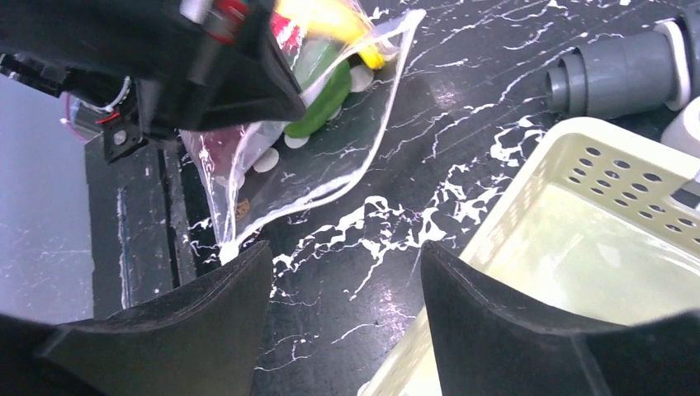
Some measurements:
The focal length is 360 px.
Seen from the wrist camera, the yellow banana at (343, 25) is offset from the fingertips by 0.2 inches to the right.
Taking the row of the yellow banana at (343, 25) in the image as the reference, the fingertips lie below it.
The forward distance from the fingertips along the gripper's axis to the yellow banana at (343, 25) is 8.1 inches.
